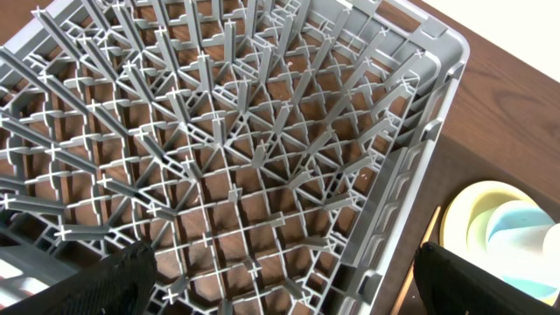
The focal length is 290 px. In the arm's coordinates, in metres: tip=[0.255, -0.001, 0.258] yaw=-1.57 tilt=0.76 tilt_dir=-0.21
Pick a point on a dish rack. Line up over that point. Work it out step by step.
Dish rack: at (220, 123)
Going straight down, the gripper lands at: (238, 244)
Gap right in the picture: about -0.028 m
Gap up in the picture: about 0.121 m
Picture right, in the arm's axes = (cos(yaw), sin(yaw)) = (cos(-1.57), sin(-1.57)) = (0.001, -1.000)
Picture up, in the arm's axes = (-sin(yaw), cos(yaw)) = (1.000, 0.001)
Move = gap right * picture right + gap up * picture up = -0.028 * (0.001, -1.000) + 0.121 * (1.000, 0.001) = (0.121, 0.028) m
Target = tip + move = (0.255, -0.001) + (0.121, 0.028) = (0.376, 0.027) m
Distance to move = sqrt(0.121^2 + 0.028^2) = 0.124 m
Lined up already (within 0.02 m)? 0.124 >= 0.02, so no
